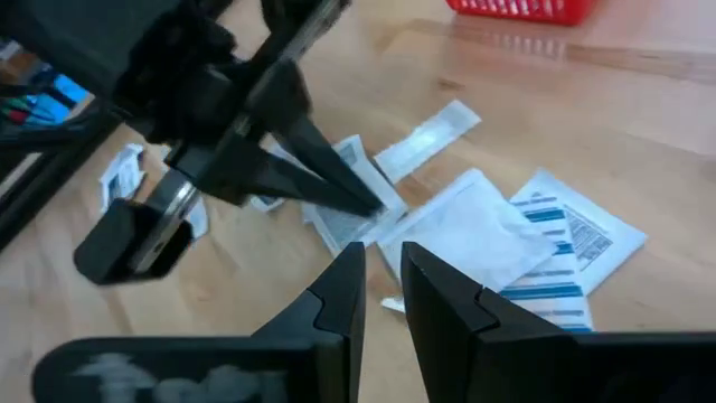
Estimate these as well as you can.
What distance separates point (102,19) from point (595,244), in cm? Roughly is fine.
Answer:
19 centimetres
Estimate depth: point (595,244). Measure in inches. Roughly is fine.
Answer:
6 inches
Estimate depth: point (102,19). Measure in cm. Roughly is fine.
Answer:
11 centimetres
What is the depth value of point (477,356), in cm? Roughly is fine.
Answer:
6 centimetres
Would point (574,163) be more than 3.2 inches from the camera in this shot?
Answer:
yes
